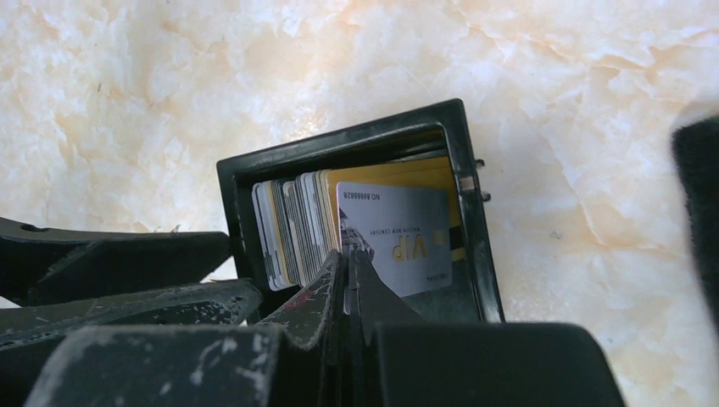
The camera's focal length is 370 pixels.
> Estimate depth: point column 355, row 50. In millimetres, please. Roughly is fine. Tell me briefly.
It's about 237 mm away.
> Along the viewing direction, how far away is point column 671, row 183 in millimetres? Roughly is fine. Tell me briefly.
It's 195 mm away.
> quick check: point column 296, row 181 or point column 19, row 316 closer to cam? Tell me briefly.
Going with point column 19, row 316.
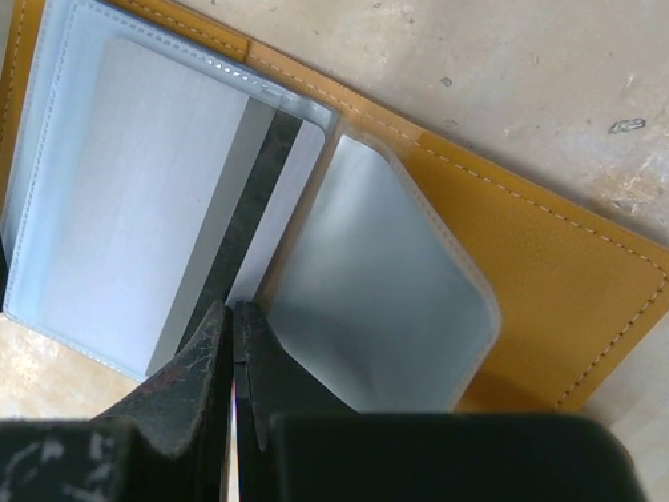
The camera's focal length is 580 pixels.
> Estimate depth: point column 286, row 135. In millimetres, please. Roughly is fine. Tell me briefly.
It's about 127 mm away.
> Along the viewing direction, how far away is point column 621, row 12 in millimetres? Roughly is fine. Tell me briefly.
It's 112 mm away.
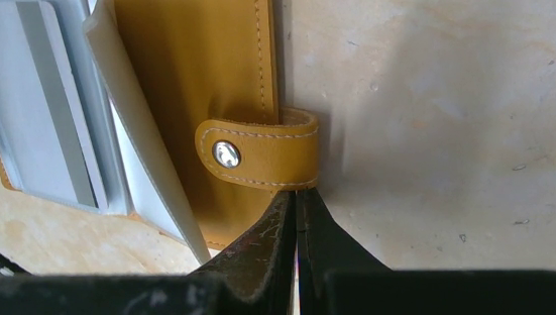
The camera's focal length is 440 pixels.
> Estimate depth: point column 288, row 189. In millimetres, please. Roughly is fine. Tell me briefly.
It's about 136 mm away.
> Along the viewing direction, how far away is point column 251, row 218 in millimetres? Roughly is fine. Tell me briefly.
It's 162 mm away.
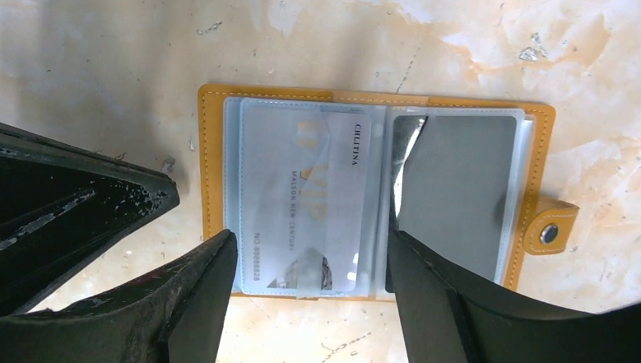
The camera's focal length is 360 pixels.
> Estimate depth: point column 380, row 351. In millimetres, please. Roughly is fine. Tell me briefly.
It's about 194 mm away.
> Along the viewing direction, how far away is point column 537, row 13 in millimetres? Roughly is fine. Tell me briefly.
It's 152 mm away.
